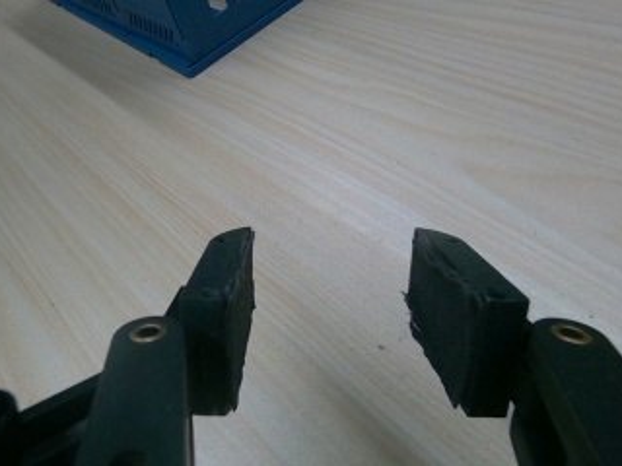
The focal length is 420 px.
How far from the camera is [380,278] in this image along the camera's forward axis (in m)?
0.163

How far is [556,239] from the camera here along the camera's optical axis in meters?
0.161

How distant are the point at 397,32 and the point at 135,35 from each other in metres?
0.185

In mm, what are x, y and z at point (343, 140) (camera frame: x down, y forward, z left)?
(-46, 210, -16)

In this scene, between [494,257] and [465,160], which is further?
[465,160]

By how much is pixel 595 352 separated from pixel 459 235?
4.15 inches

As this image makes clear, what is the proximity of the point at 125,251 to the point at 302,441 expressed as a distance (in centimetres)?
11.6

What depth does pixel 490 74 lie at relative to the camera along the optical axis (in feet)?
0.720

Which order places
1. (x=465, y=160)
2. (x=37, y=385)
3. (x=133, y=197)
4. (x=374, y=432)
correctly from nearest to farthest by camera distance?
(x=374, y=432)
(x=37, y=385)
(x=465, y=160)
(x=133, y=197)

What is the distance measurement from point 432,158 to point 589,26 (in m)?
0.125

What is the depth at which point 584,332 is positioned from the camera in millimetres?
69

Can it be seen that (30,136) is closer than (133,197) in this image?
No

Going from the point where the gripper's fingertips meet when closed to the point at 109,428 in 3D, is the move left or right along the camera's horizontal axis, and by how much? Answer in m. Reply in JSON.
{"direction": "left", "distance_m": 0.029}

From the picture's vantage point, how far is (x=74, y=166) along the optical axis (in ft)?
0.766

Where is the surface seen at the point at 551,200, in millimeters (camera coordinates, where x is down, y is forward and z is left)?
(-13, 171, -95)

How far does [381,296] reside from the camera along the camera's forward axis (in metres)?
0.159

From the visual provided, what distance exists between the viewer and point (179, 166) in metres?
0.219

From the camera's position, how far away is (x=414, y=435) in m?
0.131

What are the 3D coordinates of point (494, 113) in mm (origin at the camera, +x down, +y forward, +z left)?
(-57, 203, -87)

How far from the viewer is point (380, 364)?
5.70 inches

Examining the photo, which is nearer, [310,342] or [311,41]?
[310,342]

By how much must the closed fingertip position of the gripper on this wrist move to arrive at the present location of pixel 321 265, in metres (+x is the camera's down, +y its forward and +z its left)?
(0.006, 0.058, 0.000)

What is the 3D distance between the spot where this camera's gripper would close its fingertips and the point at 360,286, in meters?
0.054

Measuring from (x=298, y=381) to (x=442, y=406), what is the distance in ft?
0.155

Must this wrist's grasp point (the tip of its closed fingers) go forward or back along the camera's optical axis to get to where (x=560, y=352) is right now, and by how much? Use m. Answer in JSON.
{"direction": "back", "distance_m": 0.048}

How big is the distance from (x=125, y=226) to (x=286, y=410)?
11.9cm

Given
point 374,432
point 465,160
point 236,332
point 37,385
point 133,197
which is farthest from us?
point 133,197
